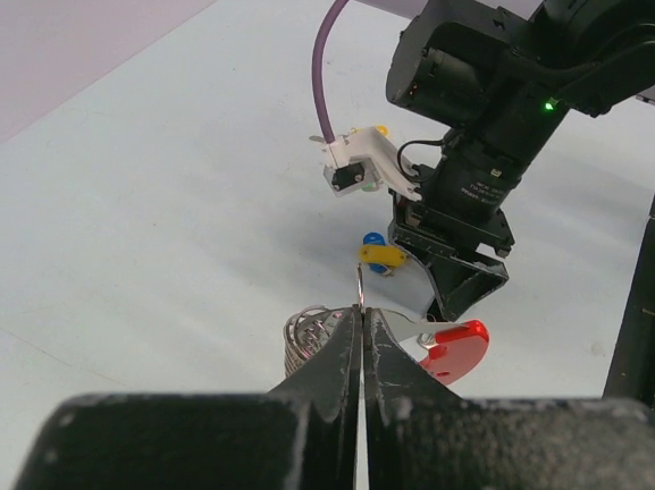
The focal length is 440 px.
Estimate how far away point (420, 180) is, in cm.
33.0
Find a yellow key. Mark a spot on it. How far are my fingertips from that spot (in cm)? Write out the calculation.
Where the fingertips would meet: pixel (361, 318), depth: about 14.9 cm
Yellow key: pixel (377, 256), depth: about 44.9 cm
Forward = object depth - fingertip depth = 44.9 - 14.9 = 30.0 cm
Right of the fingertips: about 1.2 cm
Down from the fingertips: about -2.6 cm
Distance = sqrt(forward^2 + right^2 + down^2) = sqrt(30.0^2 + 1.2^2 + (-2.6)^2) = 30.1 cm
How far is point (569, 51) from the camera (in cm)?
24.3
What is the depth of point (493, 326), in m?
0.423
